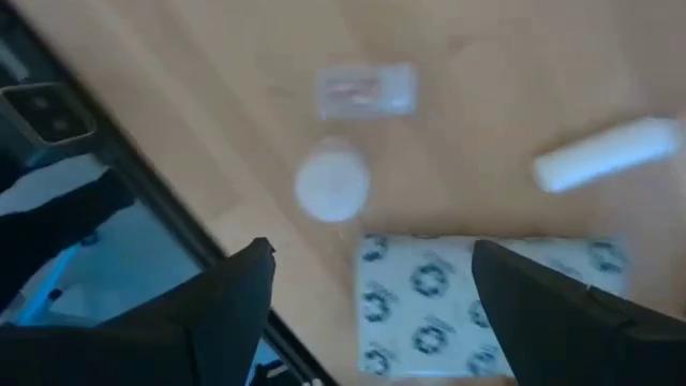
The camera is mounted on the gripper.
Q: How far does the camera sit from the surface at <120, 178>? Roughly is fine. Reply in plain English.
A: About 27 centimeters.
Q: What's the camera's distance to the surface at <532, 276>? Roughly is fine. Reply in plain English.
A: It's roughly 8 centimeters from the lens.
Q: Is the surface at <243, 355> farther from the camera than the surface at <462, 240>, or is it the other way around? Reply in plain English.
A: The surface at <462, 240> is further away.
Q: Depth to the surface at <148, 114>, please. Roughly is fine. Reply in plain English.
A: It's 26 centimeters away.
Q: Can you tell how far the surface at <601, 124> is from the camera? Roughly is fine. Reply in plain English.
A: Looks like 23 centimeters.
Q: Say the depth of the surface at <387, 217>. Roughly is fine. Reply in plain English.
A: The camera is 27 centimeters from the surface at <387, 217>.
